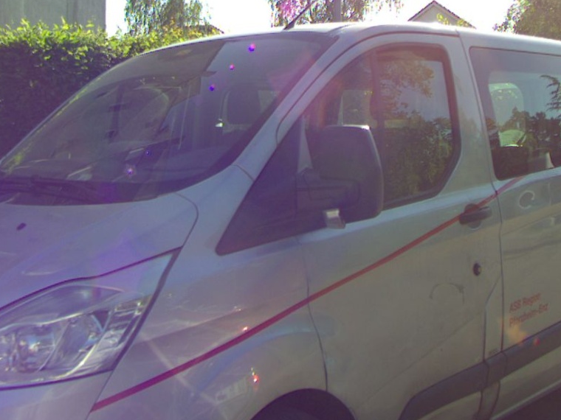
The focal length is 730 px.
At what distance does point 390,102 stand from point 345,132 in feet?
1.66

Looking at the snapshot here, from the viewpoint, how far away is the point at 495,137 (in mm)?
3224

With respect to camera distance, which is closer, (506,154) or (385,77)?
(385,77)

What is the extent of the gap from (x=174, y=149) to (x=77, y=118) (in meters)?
1.01

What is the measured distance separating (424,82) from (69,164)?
1.51 meters

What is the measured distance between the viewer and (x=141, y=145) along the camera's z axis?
2803mm

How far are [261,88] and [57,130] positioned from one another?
1.33 metres

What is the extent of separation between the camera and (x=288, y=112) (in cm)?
245

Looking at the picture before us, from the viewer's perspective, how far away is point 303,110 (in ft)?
8.41

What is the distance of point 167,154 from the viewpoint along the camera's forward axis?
8.59 ft

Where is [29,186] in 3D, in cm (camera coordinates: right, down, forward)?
(-95, -8, 269)

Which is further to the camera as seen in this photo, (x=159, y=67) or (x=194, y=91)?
(x=194, y=91)

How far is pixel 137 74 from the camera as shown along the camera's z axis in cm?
366

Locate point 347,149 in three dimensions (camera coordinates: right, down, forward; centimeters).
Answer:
(20, -18, 230)

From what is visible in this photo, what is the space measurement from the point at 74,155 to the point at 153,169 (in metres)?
0.64

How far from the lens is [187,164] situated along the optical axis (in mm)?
2430

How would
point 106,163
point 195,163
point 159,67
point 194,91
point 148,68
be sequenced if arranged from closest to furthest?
1. point 195,163
2. point 106,163
3. point 148,68
4. point 159,67
5. point 194,91

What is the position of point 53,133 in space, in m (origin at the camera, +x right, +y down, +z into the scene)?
(-1.10, -0.36, 3.41)

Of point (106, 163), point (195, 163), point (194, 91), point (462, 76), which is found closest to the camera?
point (195, 163)

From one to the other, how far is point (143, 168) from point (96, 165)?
0.31 m

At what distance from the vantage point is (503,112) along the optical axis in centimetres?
316

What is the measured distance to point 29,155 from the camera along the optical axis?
3413mm
